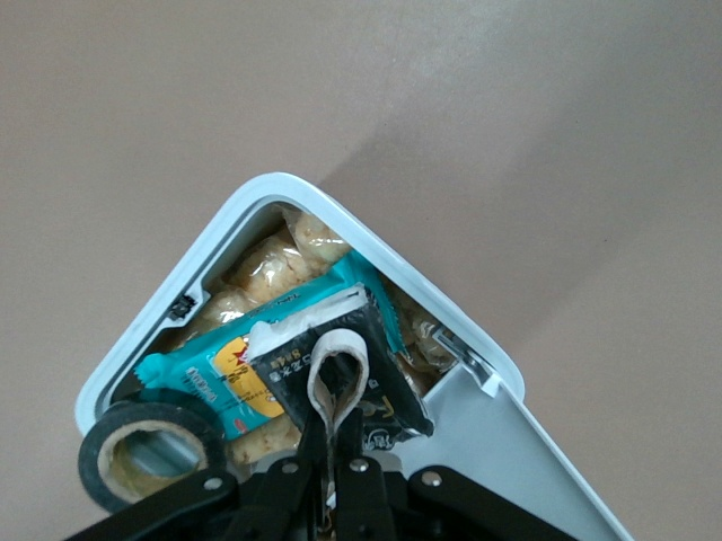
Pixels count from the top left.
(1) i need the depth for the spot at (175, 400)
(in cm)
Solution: 18.8 cm
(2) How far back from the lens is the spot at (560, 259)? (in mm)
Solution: 291 mm
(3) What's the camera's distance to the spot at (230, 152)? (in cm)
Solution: 28.8 cm
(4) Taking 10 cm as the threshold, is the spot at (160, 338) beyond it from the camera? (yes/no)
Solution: yes
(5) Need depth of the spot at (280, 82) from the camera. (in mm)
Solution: 280 mm
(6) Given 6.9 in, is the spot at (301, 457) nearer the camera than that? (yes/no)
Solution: yes
